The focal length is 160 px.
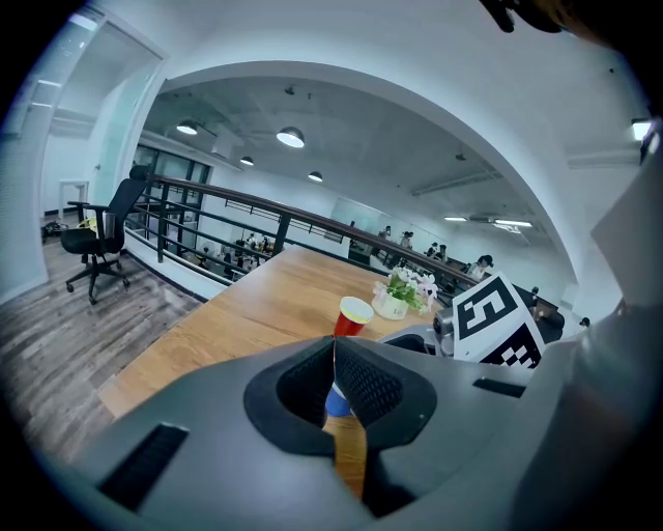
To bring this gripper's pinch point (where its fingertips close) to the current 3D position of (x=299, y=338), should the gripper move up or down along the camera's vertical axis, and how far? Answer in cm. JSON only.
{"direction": "down", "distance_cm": 10.6}

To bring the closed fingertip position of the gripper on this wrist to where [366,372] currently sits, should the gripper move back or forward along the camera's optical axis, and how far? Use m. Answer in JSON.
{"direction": "back", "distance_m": 0.036}

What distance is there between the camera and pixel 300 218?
1.06 m

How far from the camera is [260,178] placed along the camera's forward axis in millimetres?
5518

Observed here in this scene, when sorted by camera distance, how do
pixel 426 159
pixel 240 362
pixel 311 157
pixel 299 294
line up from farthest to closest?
pixel 311 157, pixel 426 159, pixel 299 294, pixel 240 362

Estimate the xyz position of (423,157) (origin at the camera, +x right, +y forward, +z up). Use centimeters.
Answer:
(234.2, 326.7, 268.8)

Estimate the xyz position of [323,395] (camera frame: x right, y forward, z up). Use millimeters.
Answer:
(-6, 86, -91)

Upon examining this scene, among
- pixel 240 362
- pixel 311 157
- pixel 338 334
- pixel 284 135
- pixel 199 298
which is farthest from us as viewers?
pixel 311 157

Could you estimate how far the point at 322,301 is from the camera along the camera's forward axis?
1.547 feet

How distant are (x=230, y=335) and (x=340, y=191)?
19.672 feet

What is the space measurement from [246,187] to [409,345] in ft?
23.82

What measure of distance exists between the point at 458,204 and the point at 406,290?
6.27 metres

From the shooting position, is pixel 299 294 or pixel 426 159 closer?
pixel 299 294

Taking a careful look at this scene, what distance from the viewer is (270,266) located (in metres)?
0.57

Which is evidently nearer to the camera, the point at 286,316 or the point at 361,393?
the point at 361,393

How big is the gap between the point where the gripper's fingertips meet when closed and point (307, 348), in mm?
33

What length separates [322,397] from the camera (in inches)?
3.34

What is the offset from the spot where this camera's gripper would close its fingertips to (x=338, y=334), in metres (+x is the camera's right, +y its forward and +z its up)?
(0.005, 0.217, -0.109)

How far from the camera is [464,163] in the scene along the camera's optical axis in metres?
2.70

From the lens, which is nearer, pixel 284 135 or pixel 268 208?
pixel 268 208

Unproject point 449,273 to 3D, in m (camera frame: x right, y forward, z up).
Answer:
(0.990, 1.148, -0.103)

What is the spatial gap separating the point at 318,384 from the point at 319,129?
4955mm

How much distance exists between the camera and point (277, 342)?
0.27m

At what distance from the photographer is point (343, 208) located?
6067mm

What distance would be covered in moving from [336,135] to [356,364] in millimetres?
4939

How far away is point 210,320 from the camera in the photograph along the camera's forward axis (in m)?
0.24

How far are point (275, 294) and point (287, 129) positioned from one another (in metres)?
2.98
